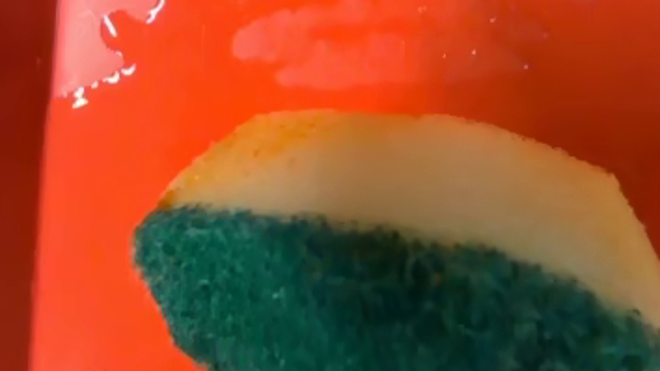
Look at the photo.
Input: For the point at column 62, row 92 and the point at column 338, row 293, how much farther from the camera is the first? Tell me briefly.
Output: I'd say 8.0 centimeters.
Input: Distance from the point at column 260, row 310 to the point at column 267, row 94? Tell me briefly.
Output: They're about 8.8 centimeters apart.
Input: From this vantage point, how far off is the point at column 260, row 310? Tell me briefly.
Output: Somewhere near 6.8 centimeters.
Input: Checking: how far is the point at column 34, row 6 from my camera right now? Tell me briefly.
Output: It's roughly 13.8 centimeters from the lens.
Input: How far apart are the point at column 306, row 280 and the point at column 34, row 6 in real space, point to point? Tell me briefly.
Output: They're about 10.7 centimeters apart.
